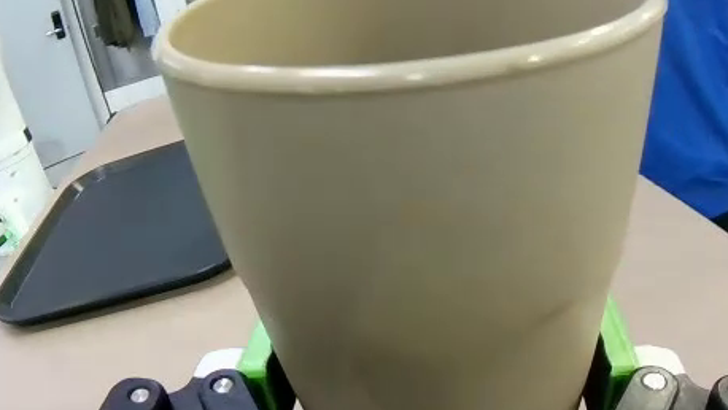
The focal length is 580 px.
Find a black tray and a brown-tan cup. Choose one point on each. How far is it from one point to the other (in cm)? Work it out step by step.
Black tray: pixel (127, 234), depth ≈ 49.1 cm
Brown-tan cup: pixel (414, 127), depth ≈ 5.7 cm
Difference in the image plane ≈ 29.9 cm
Depth difference = 49.1 - 5.7 = 43.4 cm
Straight-line distance = sqrt(difference in the image plane^2 + depth difference^2) = sqrt(29.9^2 + 43.4^2) = 52.7 cm
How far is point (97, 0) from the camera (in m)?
3.516
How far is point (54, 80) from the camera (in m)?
3.603
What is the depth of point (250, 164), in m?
0.064
